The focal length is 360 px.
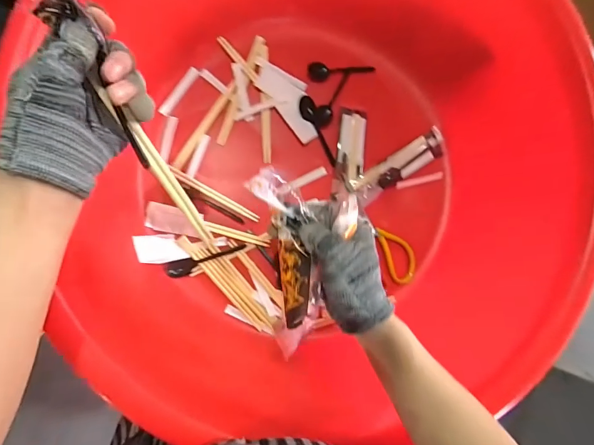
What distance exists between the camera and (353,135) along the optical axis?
0.62 meters

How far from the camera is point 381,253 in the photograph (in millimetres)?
619

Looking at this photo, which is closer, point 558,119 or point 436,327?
point 558,119

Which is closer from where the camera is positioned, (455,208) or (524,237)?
(524,237)

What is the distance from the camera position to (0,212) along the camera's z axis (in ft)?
0.78

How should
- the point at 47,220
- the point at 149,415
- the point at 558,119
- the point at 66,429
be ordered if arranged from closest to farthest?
the point at 47,220 < the point at 149,415 < the point at 558,119 < the point at 66,429

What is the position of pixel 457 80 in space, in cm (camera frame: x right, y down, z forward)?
(25.6, -22.7, 58.1)

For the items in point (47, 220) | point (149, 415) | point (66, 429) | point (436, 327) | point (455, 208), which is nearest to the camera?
point (47, 220)

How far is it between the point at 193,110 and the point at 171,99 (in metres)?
0.04

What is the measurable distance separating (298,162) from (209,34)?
0.801 feet

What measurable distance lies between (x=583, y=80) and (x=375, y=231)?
33.2 centimetres

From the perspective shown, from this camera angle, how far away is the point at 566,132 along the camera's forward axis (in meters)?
0.46

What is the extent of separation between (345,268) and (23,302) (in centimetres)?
24.1

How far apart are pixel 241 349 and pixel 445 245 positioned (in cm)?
36.2

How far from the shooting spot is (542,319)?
1.432 feet

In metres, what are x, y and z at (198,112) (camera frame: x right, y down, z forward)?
(-0.156, -0.174, 0.578)

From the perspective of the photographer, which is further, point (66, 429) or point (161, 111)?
point (66, 429)

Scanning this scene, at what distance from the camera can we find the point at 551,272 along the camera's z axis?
45.4 cm

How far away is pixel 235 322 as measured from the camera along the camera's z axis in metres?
0.57

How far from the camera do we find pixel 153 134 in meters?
0.56

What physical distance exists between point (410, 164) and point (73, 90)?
1.734 feet

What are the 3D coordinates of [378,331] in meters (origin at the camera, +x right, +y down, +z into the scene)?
(0.075, 0.100, 0.332)

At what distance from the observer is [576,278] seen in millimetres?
437
